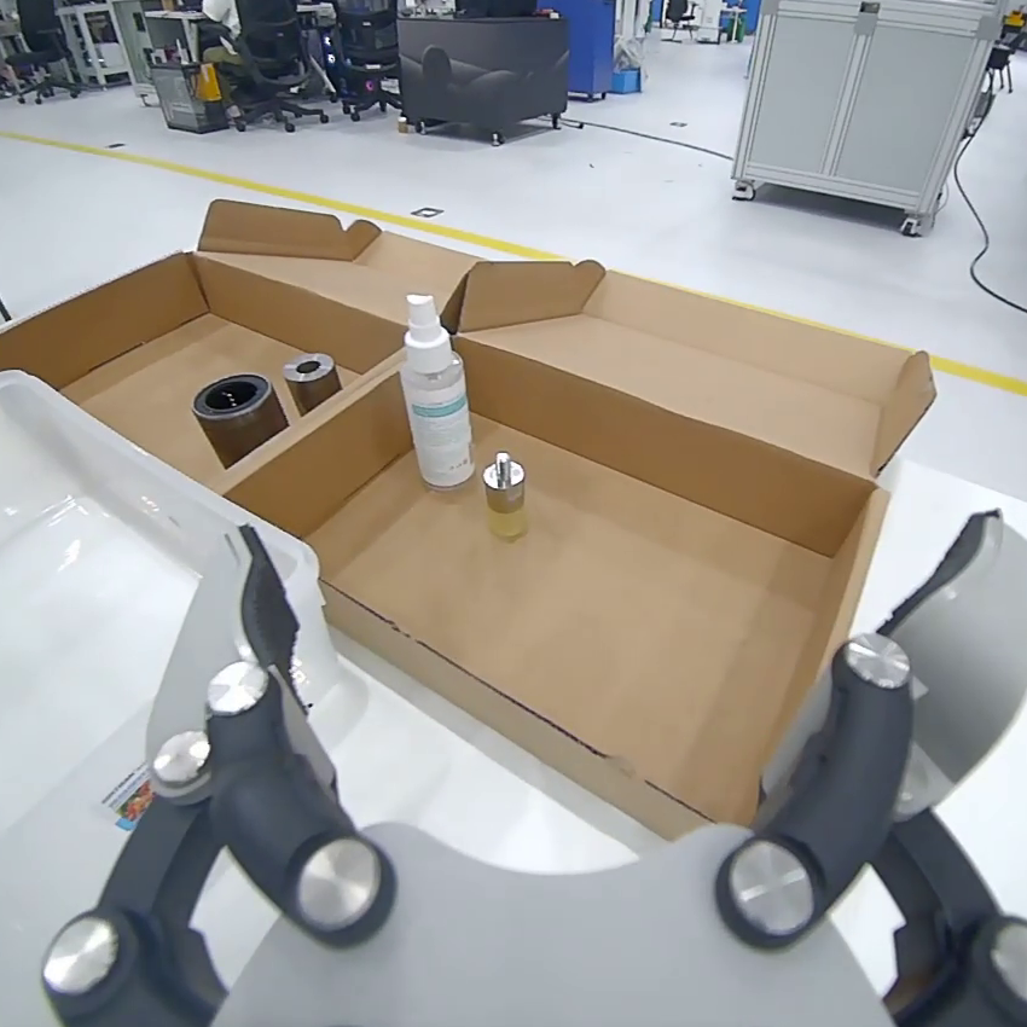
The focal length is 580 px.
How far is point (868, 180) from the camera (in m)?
2.662
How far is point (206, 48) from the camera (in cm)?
349.8
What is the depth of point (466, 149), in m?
3.540
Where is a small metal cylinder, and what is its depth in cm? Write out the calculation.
Location: (239, 412)
Endpoints: (205, 433), (275, 395)
Span in pixels = sqrt((275 - 205)^2 + (433 - 395)^2) = 80 px
Real span ≈ 5.0 cm
Depth = focal length * real span / span in pixels = 580 * 5.0 / 80 = 36.2 cm
